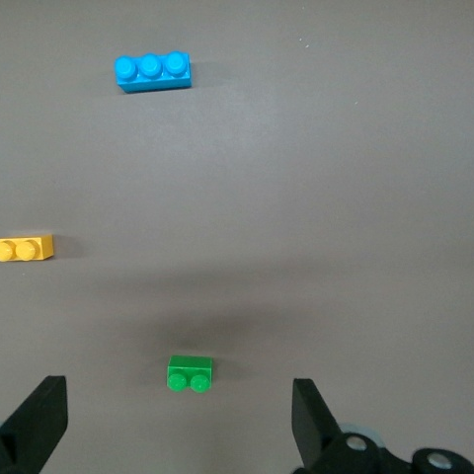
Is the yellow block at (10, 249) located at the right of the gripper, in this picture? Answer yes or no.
no
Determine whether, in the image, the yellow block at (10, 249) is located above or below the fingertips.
The yellow block at (10, 249) appears above the fingertips in the image.
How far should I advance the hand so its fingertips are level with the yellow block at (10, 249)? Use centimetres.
34.6 cm or so.
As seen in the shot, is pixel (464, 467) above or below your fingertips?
In the shot, pixel (464, 467) is below the fingertips.
